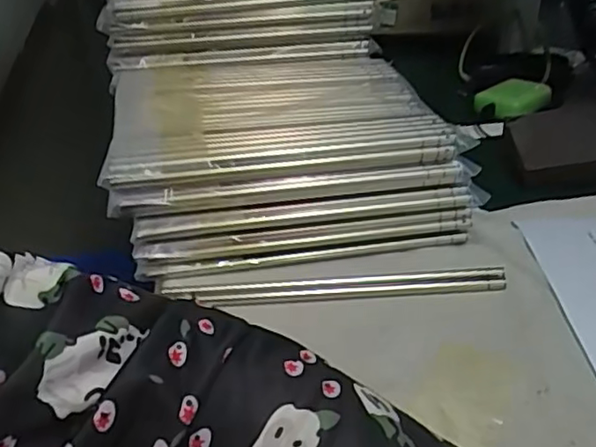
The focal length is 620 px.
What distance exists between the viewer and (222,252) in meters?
0.429

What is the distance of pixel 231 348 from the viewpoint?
20.4 centimetres

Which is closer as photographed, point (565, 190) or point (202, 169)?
point (202, 169)

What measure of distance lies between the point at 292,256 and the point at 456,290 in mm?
114

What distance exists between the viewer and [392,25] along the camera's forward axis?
37.09 inches

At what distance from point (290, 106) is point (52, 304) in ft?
1.040

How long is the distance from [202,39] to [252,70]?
0.188 feet

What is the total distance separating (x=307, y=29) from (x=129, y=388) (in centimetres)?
46.3

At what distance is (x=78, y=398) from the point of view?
182 millimetres

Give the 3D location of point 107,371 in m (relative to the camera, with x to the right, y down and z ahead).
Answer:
(-0.058, 0.045, 0.191)

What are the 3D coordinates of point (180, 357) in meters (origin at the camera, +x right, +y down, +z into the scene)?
(-0.038, 0.043, 0.199)

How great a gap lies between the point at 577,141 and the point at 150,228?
35.7cm

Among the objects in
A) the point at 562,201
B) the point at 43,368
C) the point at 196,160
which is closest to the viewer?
the point at 43,368

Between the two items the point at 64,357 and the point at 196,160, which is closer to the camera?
the point at 64,357

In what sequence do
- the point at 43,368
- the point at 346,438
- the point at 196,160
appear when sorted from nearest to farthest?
the point at 43,368 < the point at 346,438 < the point at 196,160

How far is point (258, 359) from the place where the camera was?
209mm

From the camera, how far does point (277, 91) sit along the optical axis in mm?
498

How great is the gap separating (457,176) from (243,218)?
0.503 ft

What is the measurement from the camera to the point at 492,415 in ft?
1.060

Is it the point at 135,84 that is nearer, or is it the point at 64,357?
the point at 64,357

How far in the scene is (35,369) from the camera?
6.81 inches

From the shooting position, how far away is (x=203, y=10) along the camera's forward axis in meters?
0.548

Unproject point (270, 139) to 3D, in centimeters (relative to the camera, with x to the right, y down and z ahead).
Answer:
(-1.9, -5.8, 43.4)
